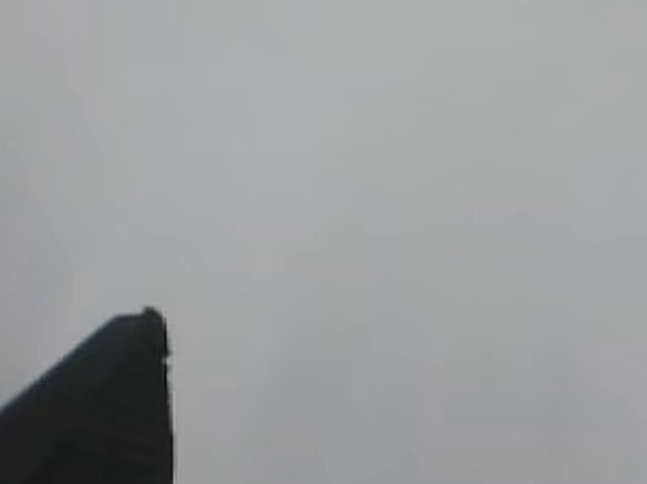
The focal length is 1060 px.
Relative to the camera, the spot at <226, 364> sits at a depth of 0.347 m.
Relative to the camera, the spot at <602, 314> sits at a depth of 0.359 m.
Between the spot at <111, 44> and the spot at <451, 340>, the one that comes first in depth is the spot at <451, 340>.
The straight-line distance between the spot at <226, 364> and the spot at <602, 314> is 0.126 m.
The depth of the spot at <55, 284> is 0.366 m.
In the real scene, the spot at <111, 44> and the spot at <24, 240> are separated by 0.103 m, point to point.
From the lens, the spot at <507, 402> is about 0.338 m away.
Going straight from the spot at <55, 284> to the spot at <451, 340> covers 0.131 m.
